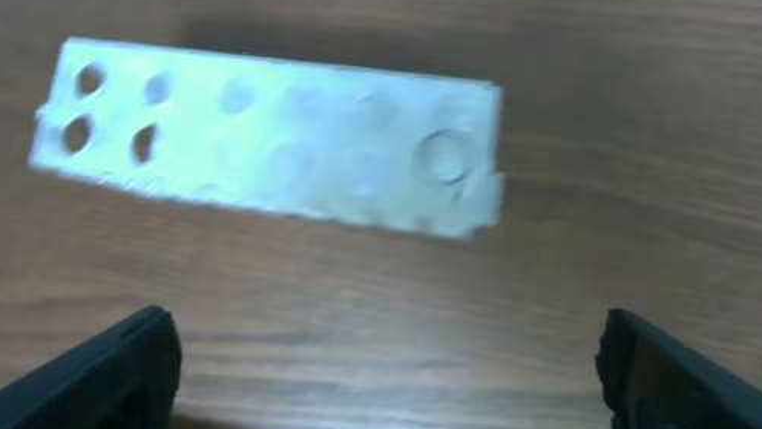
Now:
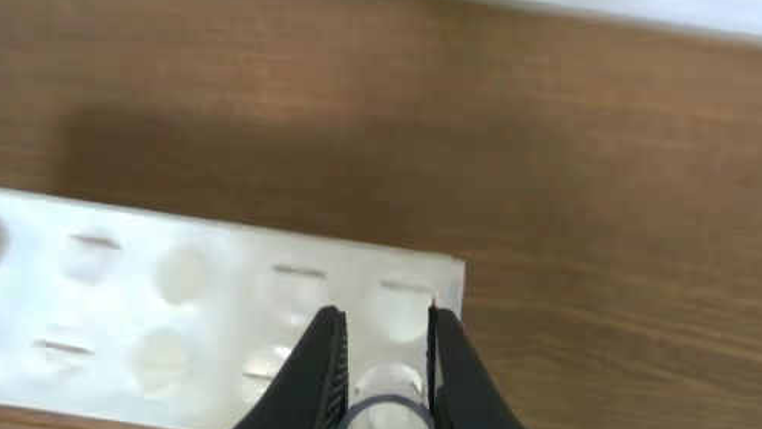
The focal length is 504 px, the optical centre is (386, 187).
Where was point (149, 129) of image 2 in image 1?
[253, 36]
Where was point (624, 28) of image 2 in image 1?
out of view
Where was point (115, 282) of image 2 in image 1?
[257, 124]
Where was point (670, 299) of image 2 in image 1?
[683, 177]
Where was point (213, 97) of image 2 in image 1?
[303, 9]
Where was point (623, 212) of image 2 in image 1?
[647, 104]
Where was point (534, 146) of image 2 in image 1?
[571, 48]
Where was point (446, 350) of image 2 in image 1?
on the gripper
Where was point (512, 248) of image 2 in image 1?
[548, 133]
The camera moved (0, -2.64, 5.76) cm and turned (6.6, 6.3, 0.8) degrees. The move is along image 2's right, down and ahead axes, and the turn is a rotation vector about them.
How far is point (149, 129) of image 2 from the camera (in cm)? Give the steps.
Same point in image 1: (253, 36)
Lens distortion: small
Corrected for the turn = (253, 36) rotated by (-6.6, -6.3, -0.8) degrees = (195, 96)
Disparity in x = 195 - 149 = 46 px
Pixels from centre = 195 - 386 = -191 px
Depth = (focal length × move right - pixels from centre × move ahead) / disparity = (504 × 0 - (-191) × 5.76) / 46 = (0 - (-1100.16)) / 46 = 1100.16 / 46 = 23.9 cm
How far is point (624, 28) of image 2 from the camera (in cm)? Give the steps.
Same point in image 1: out of view, so can't triangulate
Depth ≈ 26.7 cm
